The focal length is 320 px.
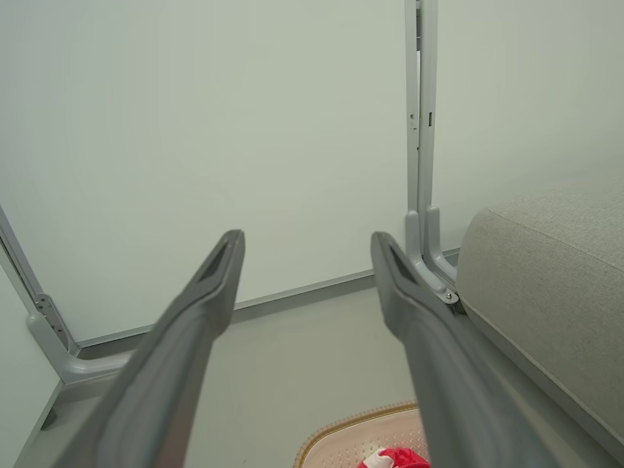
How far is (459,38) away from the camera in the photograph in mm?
762

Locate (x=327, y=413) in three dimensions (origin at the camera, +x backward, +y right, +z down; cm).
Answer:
(-65.0, 3.2, 36.2)

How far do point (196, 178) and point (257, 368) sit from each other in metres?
0.47

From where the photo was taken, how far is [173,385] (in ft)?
0.20

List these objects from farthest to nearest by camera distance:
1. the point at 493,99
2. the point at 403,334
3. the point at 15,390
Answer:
the point at 493,99
the point at 15,390
the point at 403,334

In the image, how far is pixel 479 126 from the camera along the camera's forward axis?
86.8 cm

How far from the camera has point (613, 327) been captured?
0.42m

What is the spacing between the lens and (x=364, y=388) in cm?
69.0

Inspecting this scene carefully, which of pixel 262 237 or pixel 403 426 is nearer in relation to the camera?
pixel 403 426

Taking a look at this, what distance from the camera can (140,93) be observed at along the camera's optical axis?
624mm

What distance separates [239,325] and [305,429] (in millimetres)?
370

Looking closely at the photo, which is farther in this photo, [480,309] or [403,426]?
[480,309]

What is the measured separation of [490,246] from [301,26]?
59.6 centimetres

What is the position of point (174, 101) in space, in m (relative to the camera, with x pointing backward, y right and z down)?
(-0.648, -0.290, -0.280)

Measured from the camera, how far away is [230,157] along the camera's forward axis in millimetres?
724

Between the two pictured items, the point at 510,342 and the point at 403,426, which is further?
the point at 510,342

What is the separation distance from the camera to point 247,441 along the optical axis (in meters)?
0.61

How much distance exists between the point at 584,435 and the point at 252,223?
0.77 meters

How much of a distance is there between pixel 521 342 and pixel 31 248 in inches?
40.61

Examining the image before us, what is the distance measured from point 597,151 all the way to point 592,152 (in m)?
0.02

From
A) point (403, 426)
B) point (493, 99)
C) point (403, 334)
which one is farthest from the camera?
point (493, 99)

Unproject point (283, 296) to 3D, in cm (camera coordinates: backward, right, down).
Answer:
(-90.9, -8.2, 17.6)

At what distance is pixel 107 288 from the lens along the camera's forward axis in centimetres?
76.3
